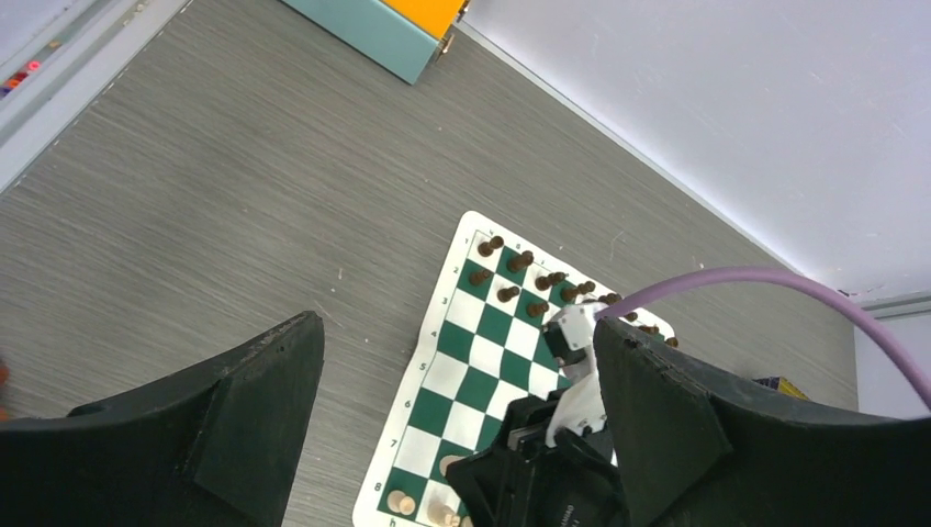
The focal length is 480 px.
left/right shift for the board at (483, 362): 0.8 in right
the board at (483, 362) approach depth from the fingertips: 6.1 in
